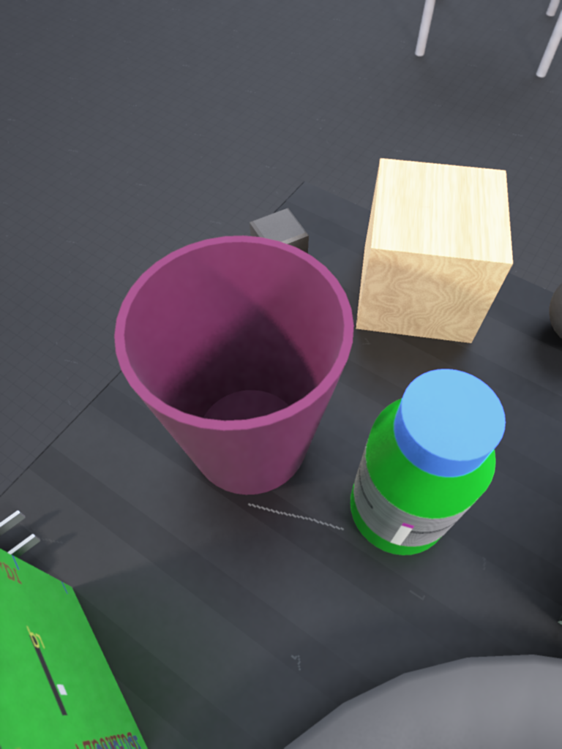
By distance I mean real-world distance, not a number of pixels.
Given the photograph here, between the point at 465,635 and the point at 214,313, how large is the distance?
0.158 metres

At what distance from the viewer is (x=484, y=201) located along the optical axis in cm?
24.8

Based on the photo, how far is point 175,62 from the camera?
68.59 inches

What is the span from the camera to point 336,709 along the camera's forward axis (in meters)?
0.177

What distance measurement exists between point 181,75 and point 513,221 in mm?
1098

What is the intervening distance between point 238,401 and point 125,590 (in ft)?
0.307

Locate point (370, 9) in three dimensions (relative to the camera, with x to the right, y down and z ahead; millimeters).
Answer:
(312, -1269, 1901)

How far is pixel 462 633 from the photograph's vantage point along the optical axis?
0.211 meters

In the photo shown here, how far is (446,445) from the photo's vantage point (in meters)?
0.155

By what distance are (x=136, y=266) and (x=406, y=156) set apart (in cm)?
79.3

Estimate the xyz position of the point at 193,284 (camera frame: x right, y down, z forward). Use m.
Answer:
(-0.032, -0.033, 0.202)

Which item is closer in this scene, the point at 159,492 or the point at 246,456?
the point at 246,456

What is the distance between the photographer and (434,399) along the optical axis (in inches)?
6.42

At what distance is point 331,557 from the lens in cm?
22.5

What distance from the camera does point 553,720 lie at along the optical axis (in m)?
0.181

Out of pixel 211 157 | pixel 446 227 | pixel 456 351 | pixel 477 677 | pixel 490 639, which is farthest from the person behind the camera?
pixel 211 157
